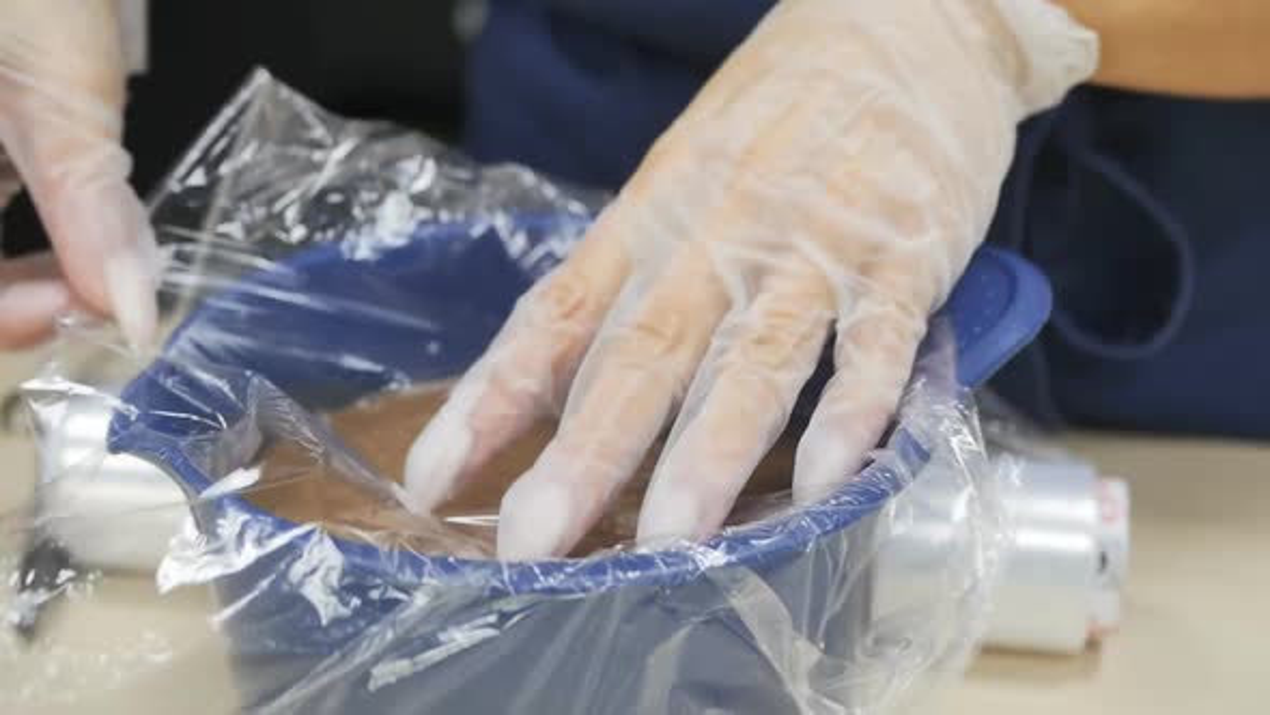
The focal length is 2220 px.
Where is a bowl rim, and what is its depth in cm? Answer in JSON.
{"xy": [537, 573], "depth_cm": 49.6}
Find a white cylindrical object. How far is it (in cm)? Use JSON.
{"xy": [1034, 563], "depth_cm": 65.0}
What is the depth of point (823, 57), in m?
0.655
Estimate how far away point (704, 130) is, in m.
0.659
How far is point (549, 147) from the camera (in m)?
0.818
